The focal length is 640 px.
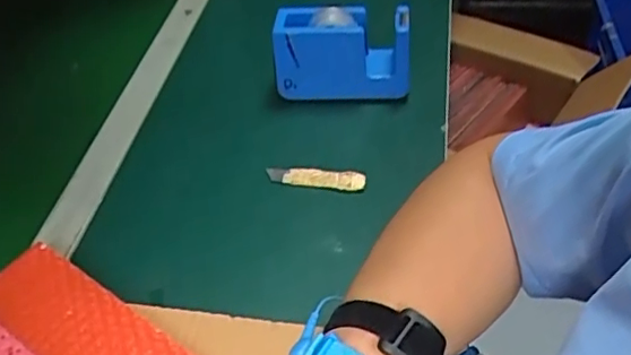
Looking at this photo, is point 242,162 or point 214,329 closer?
point 214,329

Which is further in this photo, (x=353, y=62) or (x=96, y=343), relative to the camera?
(x=353, y=62)

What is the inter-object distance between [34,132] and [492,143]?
0.925 meters

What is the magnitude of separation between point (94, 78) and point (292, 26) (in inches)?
23.61

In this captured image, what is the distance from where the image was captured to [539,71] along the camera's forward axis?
5.097 ft

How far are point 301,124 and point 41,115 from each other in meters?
0.677

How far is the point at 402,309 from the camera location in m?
0.388

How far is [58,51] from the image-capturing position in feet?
3.190

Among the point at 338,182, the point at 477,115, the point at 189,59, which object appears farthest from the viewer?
the point at 477,115

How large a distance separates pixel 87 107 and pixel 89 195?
61.6 cm

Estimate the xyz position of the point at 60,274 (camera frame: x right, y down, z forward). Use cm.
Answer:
(-19.2, 7.3, 48.2)

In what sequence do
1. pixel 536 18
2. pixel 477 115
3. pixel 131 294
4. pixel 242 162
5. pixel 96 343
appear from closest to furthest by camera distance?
pixel 96 343, pixel 131 294, pixel 242 162, pixel 477 115, pixel 536 18

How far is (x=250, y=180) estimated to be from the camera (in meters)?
0.594

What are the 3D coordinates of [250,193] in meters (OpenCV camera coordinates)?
(-0.058, 0.015, 0.576)

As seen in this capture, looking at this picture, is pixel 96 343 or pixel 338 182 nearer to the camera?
pixel 96 343

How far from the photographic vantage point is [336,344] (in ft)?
1.206

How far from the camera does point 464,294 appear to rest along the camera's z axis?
0.410m

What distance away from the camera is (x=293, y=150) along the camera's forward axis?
0.622 m

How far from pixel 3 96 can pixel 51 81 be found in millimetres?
89

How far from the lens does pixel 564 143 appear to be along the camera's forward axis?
0.409 meters

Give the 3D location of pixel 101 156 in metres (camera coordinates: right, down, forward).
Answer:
(-0.204, -0.020, 0.609)

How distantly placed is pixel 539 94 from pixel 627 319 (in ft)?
4.278

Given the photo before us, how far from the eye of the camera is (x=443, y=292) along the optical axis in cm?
40.5
